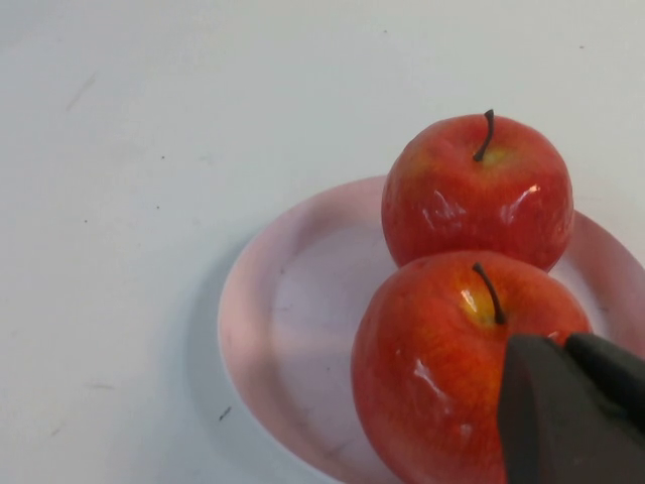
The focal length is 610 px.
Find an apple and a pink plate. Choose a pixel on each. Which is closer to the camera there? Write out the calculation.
Apple: pixel (478, 182), depth ≈ 22.7 cm
Pink plate: pixel (300, 286), depth ≈ 29.8 cm
Compare the depths: 22.7 < 29.8
Closer to the camera: apple
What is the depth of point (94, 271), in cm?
32.0
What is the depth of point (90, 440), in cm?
24.7
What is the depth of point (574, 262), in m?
0.292
